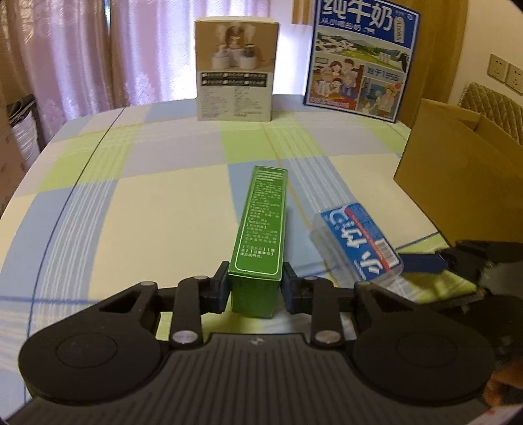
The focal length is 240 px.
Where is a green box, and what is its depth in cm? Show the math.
Pixel: (257, 262)
Edge pixels: (236, 239), (283, 244)
Apparent size = sqrt((283 - 236)**2 + (244 - 239)**2) = 47 px
Physical size ~ 2.9 cm
Distance = focal length * physical size / apparent size = 240 * 2.9 / 47 = 14.8 cm
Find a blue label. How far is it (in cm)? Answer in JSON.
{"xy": [367, 250], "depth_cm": 18.8}
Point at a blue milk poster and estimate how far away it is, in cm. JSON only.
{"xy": [363, 42], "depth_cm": 37.5}
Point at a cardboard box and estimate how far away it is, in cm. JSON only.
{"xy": [460, 167], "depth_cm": 19.8}
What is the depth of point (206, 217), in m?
0.25
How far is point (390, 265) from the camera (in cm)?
17.9
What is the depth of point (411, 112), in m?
0.69
